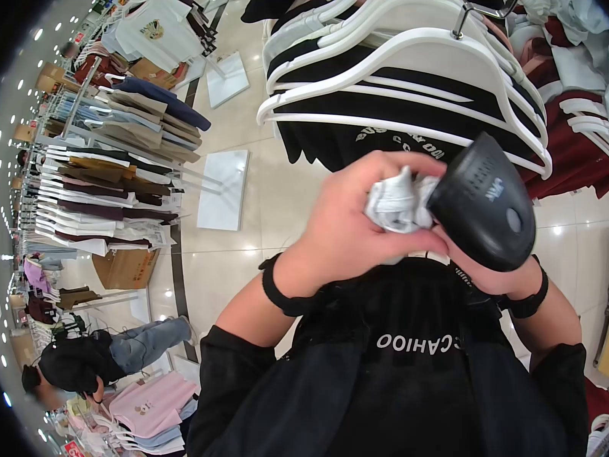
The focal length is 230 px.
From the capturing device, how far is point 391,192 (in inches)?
5.84

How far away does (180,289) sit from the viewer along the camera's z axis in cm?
166.3

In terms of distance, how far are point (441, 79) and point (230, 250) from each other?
1.526 metres

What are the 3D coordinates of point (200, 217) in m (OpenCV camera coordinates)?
(-0.767, -0.082, 1.606)

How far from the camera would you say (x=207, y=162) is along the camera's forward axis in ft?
5.296

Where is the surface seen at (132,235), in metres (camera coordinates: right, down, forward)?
(-0.693, 0.023, 0.749)

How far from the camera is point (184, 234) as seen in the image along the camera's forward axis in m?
1.661

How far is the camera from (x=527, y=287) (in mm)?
150

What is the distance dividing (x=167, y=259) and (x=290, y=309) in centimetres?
188.4

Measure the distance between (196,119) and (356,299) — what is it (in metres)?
1.192

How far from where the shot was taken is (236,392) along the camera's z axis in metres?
0.202

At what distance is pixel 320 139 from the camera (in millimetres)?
432

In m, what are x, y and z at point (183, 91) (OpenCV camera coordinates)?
(-1.264, -1.390, 1.850)

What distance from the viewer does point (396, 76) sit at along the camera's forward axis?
208 mm

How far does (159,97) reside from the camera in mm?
732
